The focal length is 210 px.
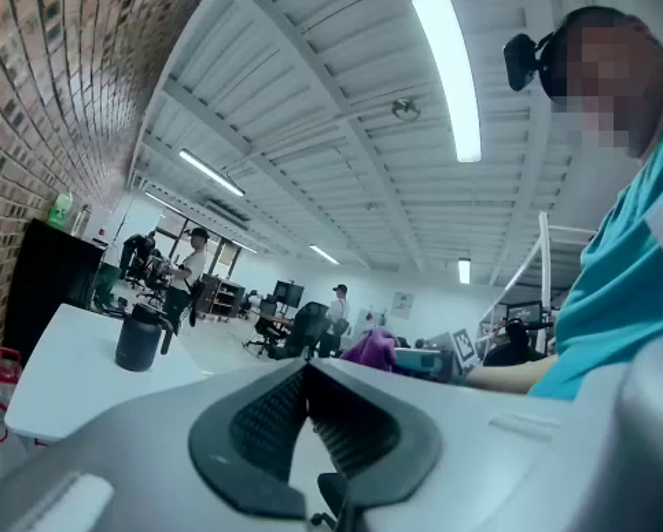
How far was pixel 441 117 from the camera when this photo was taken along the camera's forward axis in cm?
154.1

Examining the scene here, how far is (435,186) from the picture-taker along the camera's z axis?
245.0 centimetres

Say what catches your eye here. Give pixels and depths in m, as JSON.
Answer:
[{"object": "kettle", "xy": [142, 337], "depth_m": 0.470}]

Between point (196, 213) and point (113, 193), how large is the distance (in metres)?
2.222

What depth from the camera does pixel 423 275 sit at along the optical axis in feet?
14.738

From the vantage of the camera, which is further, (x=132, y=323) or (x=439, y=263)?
(x=439, y=263)

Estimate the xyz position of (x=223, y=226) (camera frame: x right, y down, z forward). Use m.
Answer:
(-2.676, -0.998, 4.662)

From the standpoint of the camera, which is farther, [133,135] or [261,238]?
[261,238]

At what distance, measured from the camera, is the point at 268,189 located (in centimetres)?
351.8

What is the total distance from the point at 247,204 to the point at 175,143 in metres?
1.938

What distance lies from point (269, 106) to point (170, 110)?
1.546 m

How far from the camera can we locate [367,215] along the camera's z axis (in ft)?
11.866

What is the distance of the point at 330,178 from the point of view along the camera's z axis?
287.8 cm

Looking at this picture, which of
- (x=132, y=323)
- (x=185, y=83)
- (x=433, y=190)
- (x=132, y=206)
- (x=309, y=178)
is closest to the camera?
(x=132, y=323)

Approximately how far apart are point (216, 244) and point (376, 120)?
13.930 feet

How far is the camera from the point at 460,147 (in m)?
1.315

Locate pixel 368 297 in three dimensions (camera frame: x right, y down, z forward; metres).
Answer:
(0.824, 0.696, 4.594)

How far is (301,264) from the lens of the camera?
199.40 inches
